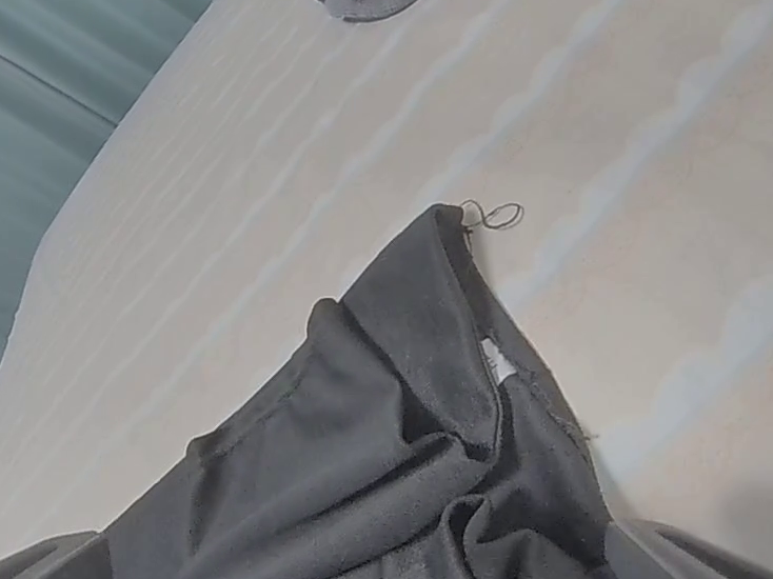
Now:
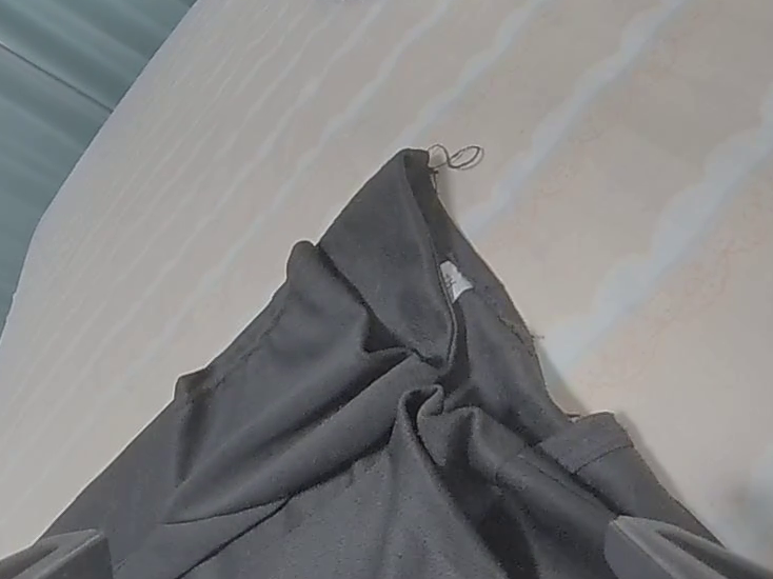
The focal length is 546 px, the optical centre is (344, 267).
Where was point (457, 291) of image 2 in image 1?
[500, 374]
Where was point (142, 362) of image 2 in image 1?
[148, 408]
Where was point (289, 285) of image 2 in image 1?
[310, 346]
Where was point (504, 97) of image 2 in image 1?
[546, 149]
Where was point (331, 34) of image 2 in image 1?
[346, 61]
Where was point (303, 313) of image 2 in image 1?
[327, 378]
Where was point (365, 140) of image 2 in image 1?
[389, 185]
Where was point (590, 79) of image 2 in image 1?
[644, 135]
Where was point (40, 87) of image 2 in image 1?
[44, 103]
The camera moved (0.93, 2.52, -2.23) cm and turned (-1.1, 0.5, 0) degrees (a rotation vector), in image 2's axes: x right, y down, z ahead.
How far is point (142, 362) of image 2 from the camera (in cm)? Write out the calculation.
Match in image 1: (148, 408)
Lens distortion: too large to triangulate
Estimated depth: about 42.0 cm
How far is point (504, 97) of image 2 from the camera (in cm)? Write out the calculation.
Match in image 1: (546, 149)
Lens distortion: too large to triangulate
Estimated depth: about 24.6 cm
